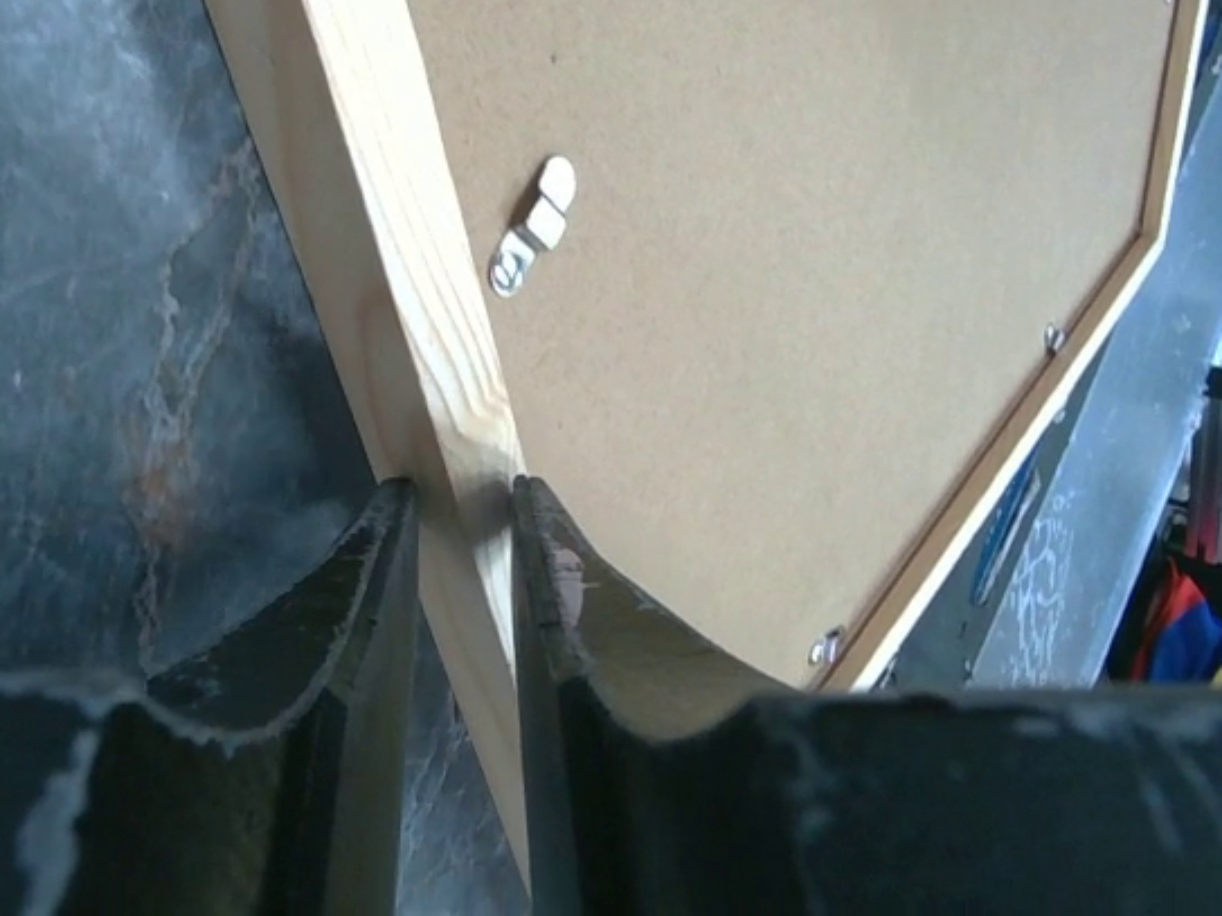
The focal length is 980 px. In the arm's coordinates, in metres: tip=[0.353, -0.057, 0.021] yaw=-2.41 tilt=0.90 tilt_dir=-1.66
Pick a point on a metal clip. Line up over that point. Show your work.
Metal clip: pixel (534, 235)
Where the gripper would land: (461, 500)
Gap right in the image ≈ 0.023 m
Gap up in the image ≈ 0.037 m
Image right, in the arm's axes = (cos(yaw), sin(yaw)) = (cos(-2.41), sin(-2.41)) = (-0.744, -0.668)
Image up, in the arm's axes = (-sin(yaw), cos(yaw)) = (0.668, -0.744)
Move = gap right · image right + gap up · image up = 0.023 · (-0.744, -0.668) + 0.037 · (0.668, -0.744) = (0.008, -0.043) m
Target = tip + move = (0.353, -0.057) + (0.008, -0.043) = (0.361, -0.100) m
Distance to move = √(0.008² + (-0.043)²) = 0.044 m
Already lined up (within 0.02 m)? 0.044 ≥ 0.02, so no
